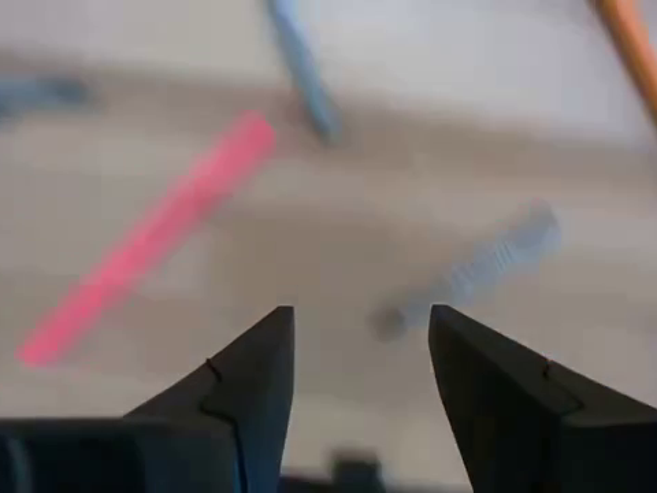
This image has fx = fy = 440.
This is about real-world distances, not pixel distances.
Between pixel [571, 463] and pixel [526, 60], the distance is 16 centimetres.
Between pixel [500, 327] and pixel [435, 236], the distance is 5 centimetres.
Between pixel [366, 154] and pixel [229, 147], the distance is 6 centimetres.
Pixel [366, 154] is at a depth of 18 centimetres.
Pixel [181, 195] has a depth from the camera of 19 centimetres.
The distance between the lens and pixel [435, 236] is 19 centimetres.
